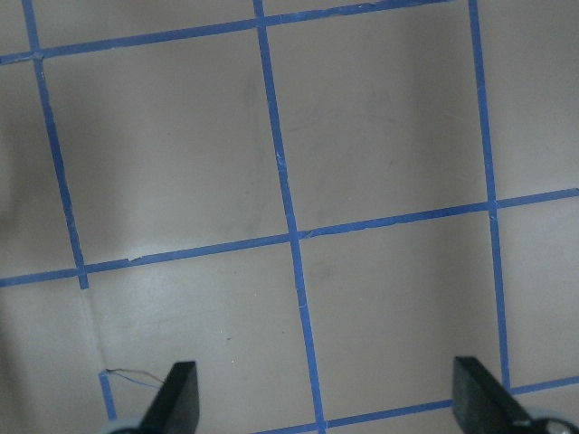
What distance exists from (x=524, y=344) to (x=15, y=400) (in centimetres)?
62.0

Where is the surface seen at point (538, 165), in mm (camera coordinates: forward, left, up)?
(494, -291, 60)

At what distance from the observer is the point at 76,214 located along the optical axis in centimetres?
47.1

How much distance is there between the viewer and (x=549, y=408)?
53.5 centimetres

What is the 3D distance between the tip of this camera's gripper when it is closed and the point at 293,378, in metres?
0.377

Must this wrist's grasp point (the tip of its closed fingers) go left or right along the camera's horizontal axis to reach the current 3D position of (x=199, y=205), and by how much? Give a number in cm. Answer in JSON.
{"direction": "left", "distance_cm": 11.6}

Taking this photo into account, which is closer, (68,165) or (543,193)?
(68,165)

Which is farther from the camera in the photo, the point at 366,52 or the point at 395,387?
the point at 395,387

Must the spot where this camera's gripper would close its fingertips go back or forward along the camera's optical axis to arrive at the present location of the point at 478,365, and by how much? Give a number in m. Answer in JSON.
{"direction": "back", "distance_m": 0.025}

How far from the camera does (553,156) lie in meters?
0.494

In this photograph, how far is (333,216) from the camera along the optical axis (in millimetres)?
488

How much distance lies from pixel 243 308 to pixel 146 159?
0.669 ft

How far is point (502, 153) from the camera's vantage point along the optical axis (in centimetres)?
49.0

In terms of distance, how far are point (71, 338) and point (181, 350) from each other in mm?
128

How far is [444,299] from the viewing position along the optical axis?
50.9 centimetres

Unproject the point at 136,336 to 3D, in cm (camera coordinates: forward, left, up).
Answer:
(49.3, 18.2, -14.1)

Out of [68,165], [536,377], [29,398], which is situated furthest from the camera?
[536,377]

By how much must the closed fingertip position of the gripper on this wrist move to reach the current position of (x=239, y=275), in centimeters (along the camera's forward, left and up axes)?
(33.1, 7.3, -1.0)

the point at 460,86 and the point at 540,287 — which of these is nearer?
the point at 460,86

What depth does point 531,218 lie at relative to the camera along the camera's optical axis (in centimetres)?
50.2

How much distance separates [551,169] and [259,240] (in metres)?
0.354

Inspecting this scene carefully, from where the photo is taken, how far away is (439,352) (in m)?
0.517

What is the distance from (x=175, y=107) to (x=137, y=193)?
10.5cm

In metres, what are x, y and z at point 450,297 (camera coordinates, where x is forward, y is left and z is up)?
(0.509, -0.193, -0.098)

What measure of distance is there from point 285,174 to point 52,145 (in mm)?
258

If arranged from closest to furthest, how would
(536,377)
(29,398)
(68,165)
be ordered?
(68,165) → (29,398) → (536,377)

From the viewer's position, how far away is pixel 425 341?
51.4 centimetres
